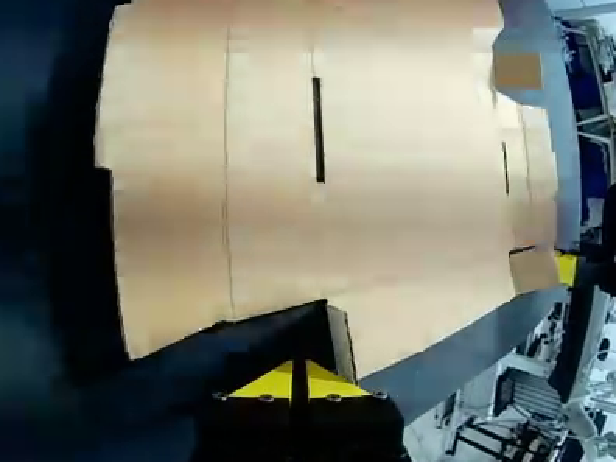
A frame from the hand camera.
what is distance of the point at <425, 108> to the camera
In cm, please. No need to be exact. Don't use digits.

Seventeen centimetres.

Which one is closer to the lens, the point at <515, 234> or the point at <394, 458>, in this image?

The point at <394, 458>.

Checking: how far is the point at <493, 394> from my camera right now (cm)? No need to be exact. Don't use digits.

One hundred thirty-eight centimetres.

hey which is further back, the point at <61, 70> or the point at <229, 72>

The point at <229, 72>.

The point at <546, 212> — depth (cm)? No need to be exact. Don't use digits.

Twenty-five centimetres.

